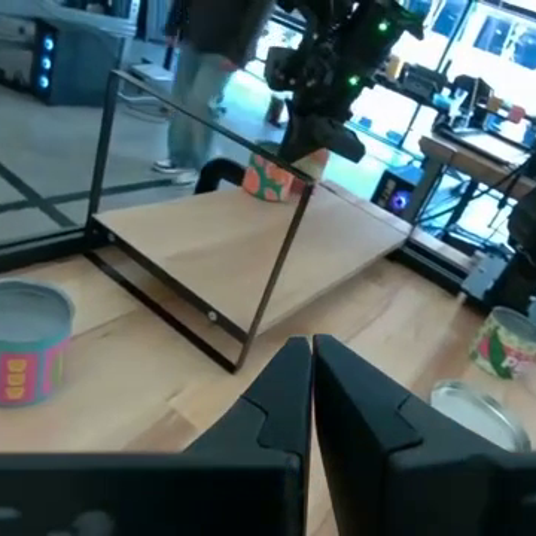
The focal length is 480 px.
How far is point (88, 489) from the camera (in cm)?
3.5
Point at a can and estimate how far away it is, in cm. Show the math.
Location: (17, 311)
Endpoints: (18, 279), (18, 405)
Size in the image = 405 - 279 = 126 px
Real size ≈ 8.4 cm
Distance from the camera = focal length * real size / size in the image = 480 * 8.4 / 126 = 32.0 cm
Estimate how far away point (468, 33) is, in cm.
378.5
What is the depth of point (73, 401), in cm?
33.2
